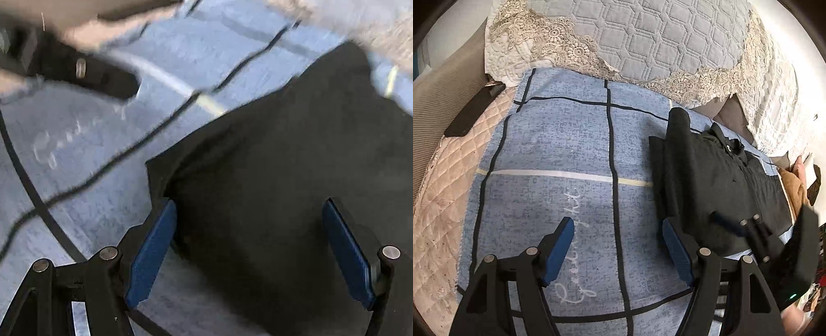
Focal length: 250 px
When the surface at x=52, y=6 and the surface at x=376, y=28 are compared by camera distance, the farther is the surface at x=52, y=6.
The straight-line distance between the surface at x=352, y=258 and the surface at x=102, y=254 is 3.3 inches.
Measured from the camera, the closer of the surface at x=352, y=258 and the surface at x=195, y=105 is the surface at x=352, y=258.
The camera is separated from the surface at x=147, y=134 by 7.2 inches.
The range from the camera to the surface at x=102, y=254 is 3.1 inches.
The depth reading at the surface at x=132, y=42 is 10.6 inches.
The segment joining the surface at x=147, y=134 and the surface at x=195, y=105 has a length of 1.9 inches.
